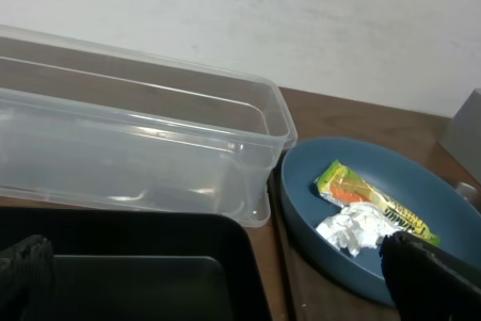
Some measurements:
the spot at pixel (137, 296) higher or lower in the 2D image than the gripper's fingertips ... Lower
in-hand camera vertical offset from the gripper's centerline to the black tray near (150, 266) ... Down: 14.0 cm
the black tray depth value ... 26.8 cm
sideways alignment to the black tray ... Left: 5.0 cm
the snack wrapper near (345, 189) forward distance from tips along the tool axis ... 23.2 cm
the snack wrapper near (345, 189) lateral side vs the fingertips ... Right
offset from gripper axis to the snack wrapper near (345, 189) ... Right: 13.7 cm; down: 14.7 cm
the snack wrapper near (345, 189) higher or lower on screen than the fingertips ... Higher
